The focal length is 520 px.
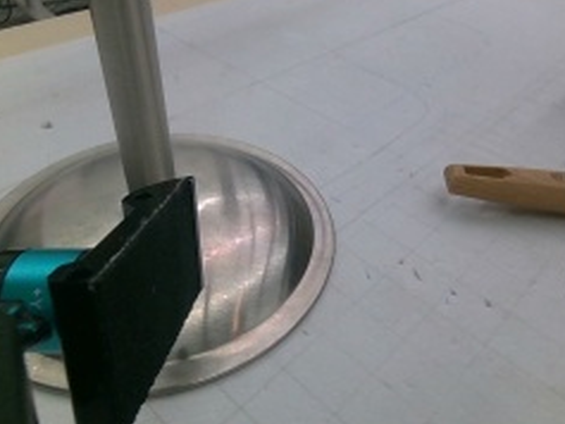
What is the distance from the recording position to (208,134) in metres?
0.284

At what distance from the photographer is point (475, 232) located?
233 mm

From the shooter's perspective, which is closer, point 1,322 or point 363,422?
point 1,322

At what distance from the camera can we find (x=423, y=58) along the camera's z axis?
371 mm

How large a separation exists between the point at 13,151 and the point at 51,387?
144mm

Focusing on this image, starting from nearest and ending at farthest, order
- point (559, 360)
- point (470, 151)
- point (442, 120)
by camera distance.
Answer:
point (559, 360)
point (470, 151)
point (442, 120)

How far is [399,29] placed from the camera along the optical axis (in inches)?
16.16

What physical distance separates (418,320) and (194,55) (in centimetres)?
24.9

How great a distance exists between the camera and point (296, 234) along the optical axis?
0.227 metres

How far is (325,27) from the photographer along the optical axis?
1.333 feet

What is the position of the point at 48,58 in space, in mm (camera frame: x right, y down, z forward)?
(-152, -101, 347)

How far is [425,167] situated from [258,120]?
0.099 metres

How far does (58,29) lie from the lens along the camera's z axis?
380mm

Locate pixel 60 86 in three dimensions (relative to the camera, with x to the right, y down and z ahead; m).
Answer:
(-0.132, -0.076, 0.319)

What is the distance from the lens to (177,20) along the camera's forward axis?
1.319ft

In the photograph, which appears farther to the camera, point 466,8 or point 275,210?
point 466,8

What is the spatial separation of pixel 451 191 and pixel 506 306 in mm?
59

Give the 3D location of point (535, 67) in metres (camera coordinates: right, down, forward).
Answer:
(0.192, -0.109, 0.369)

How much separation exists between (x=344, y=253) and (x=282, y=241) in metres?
0.027

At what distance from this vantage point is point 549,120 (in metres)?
0.312

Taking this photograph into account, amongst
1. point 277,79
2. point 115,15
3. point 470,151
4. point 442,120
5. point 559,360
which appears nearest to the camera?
point 115,15

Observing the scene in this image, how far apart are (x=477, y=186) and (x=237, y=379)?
0.137 meters

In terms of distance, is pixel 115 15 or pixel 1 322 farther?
pixel 115 15
